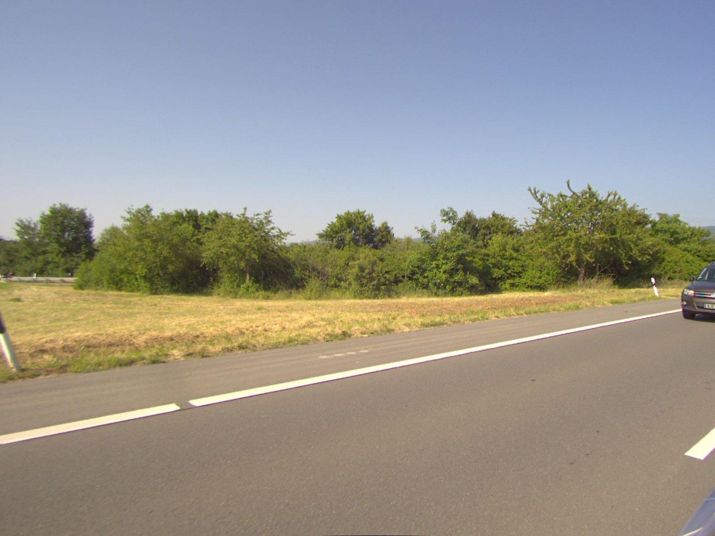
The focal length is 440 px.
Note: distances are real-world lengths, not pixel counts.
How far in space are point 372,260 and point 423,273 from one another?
5.57m

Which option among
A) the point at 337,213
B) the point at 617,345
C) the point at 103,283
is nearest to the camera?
the point at 617,345

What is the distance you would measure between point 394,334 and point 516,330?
293 cm

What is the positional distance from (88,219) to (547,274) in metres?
64.2

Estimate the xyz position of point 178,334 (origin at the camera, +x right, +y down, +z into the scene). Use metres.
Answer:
(-4.06, 1.45, 10.31)

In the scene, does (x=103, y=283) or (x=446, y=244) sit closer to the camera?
(x=446, y=244)

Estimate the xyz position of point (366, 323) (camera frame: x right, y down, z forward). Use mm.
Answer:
(263, 1475, 12262)

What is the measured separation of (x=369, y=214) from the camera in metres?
57.6

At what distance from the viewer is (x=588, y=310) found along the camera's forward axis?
1480 centimetres

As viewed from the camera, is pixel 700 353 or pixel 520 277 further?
pixel 520 277

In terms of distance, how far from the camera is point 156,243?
3510cm

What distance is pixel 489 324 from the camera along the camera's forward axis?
1132 centimetres

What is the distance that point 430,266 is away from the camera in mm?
34719

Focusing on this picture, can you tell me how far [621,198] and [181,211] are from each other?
5244 centimetres

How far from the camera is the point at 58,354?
326 inches

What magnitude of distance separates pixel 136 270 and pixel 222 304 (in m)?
17.1

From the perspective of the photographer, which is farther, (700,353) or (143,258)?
(143,258)

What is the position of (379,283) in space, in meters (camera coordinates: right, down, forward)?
(1.69, 1.13, 33.04)

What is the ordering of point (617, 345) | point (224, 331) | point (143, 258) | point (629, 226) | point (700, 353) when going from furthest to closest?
point (629, 226), point (143, 258), point (224, 331), point (617, 345), point (700, 353)

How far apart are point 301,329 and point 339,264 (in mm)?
24077

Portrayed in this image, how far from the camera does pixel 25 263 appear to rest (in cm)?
6752

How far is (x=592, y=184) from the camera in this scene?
33.3 metres

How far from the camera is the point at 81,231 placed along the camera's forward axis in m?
66.4
